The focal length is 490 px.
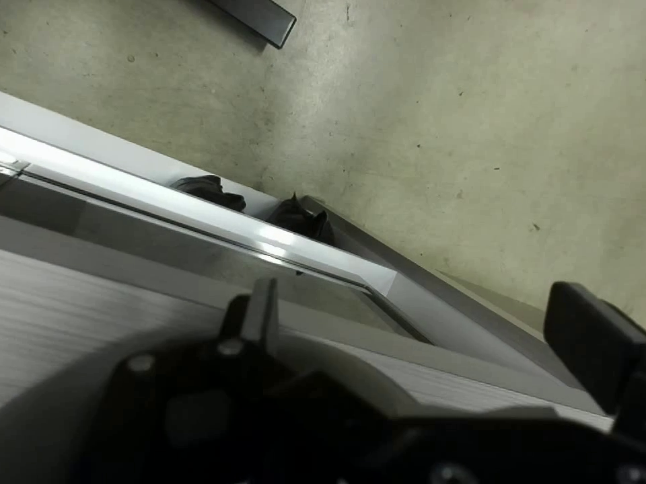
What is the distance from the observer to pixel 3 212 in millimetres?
369

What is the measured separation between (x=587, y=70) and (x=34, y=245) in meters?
1.58

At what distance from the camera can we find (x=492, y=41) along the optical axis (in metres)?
1.30

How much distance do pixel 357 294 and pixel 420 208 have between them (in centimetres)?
77.9

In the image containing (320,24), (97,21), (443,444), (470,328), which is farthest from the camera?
(320,24)

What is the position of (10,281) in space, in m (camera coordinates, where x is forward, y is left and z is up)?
(0.182, 0.116, -0.015)

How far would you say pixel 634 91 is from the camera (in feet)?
4.86

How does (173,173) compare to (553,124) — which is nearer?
(173,173)

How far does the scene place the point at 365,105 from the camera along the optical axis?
4.084ft

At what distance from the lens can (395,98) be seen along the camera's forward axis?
4.142 feet

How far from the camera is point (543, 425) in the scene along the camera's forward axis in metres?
0.10

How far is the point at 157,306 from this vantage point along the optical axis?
0.20 m

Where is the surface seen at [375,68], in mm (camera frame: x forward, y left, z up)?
(1227, -129, 431)

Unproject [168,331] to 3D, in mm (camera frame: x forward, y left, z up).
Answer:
(206, 65, -37)

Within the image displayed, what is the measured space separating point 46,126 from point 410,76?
0.84 metres

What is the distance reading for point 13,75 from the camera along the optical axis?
1.01m

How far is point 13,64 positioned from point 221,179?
0.47 meters

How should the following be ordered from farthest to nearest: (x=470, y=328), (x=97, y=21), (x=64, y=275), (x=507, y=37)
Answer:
(x=507, y=37) → (x=97, y=21) → (x=470, y=328) → (x=64, y=275)

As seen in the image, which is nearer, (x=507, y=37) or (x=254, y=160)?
(x=254, y=160)

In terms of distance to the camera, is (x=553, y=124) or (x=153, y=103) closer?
(x=153, y=103)

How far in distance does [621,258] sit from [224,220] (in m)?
1.48

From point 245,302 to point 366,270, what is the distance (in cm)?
58.0

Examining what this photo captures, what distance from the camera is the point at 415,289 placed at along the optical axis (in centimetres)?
67.9
